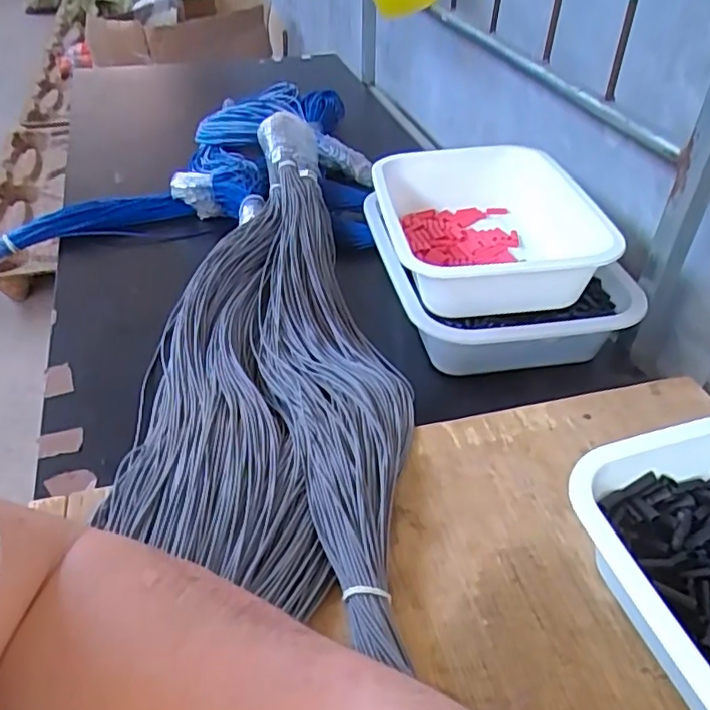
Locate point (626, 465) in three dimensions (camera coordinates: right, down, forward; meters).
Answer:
(0.179, 0.073, 0.409)

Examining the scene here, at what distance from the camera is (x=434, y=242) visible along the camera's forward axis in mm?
709

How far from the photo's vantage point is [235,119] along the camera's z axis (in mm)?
982

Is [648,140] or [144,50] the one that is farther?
[144,50]

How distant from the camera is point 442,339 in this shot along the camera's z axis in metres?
0.582

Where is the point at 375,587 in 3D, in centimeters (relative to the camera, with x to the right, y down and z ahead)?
(1.3, 14.5, 38.6)

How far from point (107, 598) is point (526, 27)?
988mm

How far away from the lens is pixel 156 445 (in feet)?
1.592

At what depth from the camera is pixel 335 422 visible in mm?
493

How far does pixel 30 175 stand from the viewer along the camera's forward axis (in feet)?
6.515

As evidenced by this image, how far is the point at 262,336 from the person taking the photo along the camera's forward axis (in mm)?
633

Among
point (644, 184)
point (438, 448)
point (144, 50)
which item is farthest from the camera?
point (144, 50)

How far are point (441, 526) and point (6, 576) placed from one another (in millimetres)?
275

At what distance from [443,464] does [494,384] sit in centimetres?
17.6

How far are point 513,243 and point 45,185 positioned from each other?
1.695 metres

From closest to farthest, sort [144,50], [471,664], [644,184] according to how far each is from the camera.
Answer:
[471,664] < [644,184] < [144,50]

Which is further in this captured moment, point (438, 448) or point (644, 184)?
point (644, 184)

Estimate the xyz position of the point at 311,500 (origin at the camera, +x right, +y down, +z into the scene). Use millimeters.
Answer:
(-31, 105, 446)

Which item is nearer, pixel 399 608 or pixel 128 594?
pixel 128 594

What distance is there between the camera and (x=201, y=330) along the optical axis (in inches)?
25.40

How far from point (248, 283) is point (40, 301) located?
1.257 meters

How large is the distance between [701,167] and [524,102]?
446 mm

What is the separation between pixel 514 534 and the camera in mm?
444
